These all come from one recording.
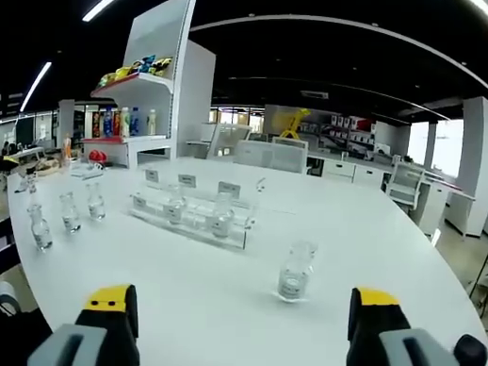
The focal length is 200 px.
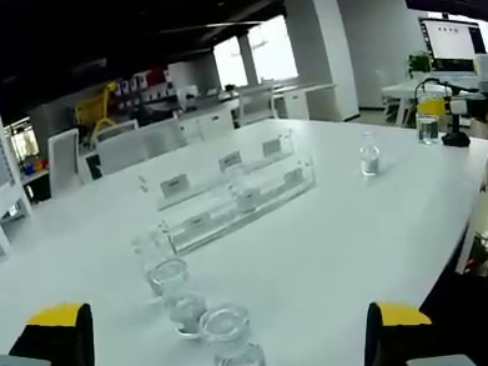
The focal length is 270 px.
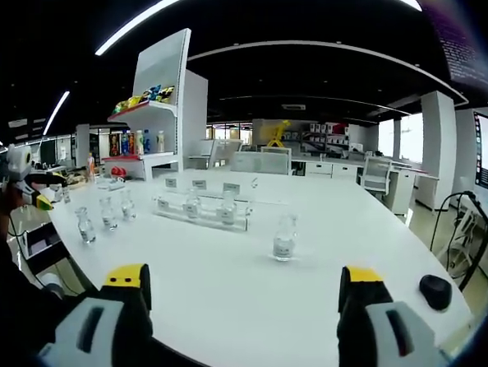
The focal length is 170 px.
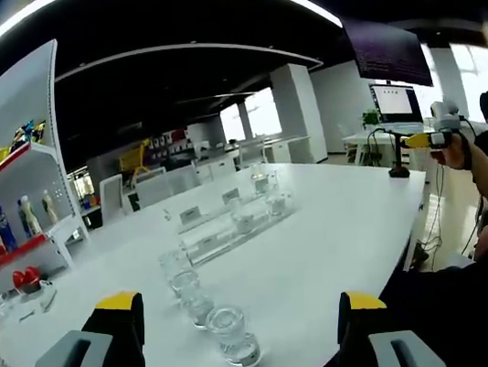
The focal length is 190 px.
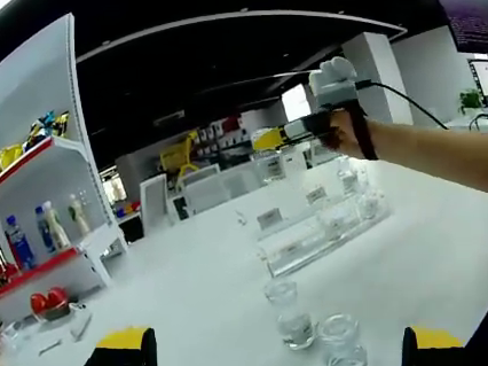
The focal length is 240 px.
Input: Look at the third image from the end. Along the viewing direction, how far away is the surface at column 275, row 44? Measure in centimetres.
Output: about 211.2 centimeters
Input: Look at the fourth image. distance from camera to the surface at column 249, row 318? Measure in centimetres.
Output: about 23.3 centimeters
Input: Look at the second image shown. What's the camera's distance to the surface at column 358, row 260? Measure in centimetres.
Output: about 32.3 centimeters
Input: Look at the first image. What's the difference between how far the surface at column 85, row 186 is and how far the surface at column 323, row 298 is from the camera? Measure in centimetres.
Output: about 39.0 centimeters
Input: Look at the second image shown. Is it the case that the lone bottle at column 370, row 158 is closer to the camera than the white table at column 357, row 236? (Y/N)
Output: N
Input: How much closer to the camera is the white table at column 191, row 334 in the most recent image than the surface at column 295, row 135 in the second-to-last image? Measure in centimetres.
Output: 417.6 centimeters
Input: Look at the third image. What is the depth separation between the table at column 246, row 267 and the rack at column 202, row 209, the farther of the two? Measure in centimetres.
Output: about 18.3 centimeters
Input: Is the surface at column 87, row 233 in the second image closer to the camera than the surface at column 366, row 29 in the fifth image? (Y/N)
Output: Y
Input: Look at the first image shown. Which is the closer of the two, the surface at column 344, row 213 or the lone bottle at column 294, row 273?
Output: the lone bottle at column 294, row 273
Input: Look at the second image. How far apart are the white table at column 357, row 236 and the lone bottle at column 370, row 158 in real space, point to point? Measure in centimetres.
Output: about 23.7 centimeters
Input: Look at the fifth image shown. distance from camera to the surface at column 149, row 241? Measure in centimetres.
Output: about 106.0 centimeters
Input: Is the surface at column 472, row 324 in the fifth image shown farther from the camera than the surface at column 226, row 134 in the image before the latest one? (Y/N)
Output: N
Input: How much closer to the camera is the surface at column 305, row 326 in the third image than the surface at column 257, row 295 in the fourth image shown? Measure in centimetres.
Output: 11.5 centimeters
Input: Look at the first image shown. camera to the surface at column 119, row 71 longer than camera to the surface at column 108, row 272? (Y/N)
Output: Y
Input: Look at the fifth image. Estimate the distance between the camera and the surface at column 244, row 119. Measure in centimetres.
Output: about 588.3 centimeters
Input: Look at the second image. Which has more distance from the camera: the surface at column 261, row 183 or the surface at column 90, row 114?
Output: the surface at column 90, row 114
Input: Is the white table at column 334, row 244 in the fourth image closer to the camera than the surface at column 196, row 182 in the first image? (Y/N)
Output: Y
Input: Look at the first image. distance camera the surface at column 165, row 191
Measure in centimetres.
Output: about 45.2 centimeters
